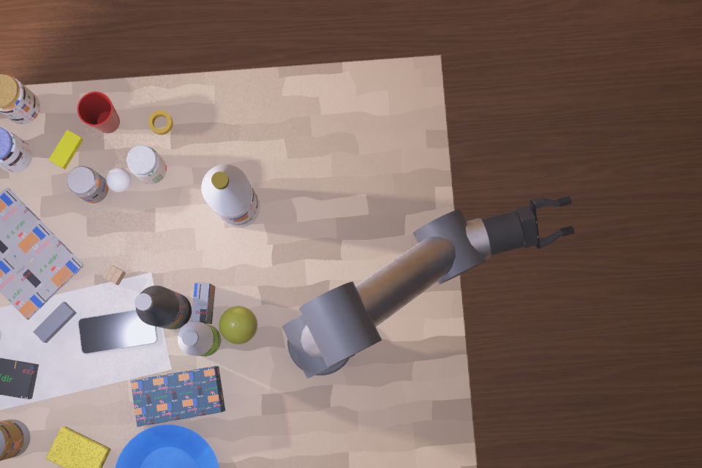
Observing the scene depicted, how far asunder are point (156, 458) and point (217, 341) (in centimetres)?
26.9

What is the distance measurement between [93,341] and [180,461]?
0.301m

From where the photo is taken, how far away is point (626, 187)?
2882 millimetres

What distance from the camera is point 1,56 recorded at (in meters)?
2.936

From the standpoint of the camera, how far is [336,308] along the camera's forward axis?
1655 mm

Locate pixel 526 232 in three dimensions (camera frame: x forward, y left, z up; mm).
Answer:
(1920, -334, 3)

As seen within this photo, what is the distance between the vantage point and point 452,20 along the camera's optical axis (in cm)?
294.7

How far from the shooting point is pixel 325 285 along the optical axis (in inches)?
82.12

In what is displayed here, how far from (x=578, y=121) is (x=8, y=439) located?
178.5cm

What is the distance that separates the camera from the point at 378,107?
2.134m

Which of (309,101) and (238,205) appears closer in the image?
(238,205)

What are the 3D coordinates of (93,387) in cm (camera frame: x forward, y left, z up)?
(205.9, 52.5, -31.2)

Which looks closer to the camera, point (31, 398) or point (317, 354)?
point (317, 354)

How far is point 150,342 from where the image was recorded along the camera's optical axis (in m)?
2.063

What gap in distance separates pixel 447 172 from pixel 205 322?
0.587m

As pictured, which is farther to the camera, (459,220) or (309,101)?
(309,101)

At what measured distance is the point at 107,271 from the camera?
2.059 m

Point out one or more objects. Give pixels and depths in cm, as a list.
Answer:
- box (178, 395): 199.3 cm
- jar (146, 164): 201.0 cm
